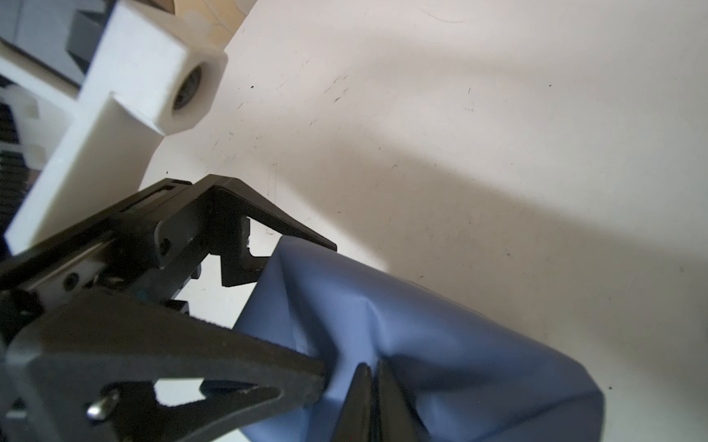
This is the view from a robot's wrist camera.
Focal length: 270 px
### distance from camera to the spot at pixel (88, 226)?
approximately 112mm

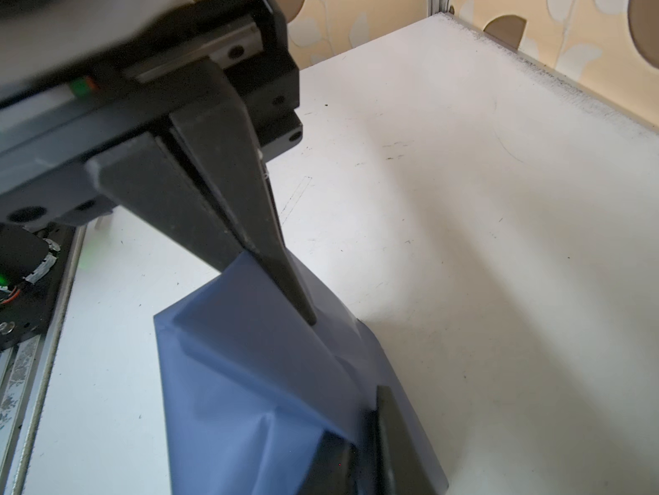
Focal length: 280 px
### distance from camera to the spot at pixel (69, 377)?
approximately 325mm

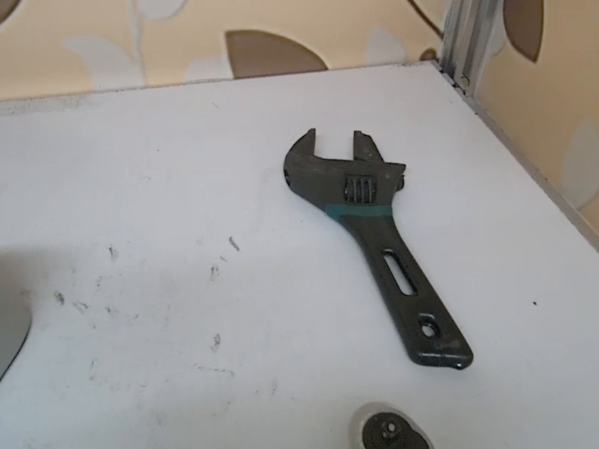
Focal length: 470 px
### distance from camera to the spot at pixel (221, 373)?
approximately 231mm

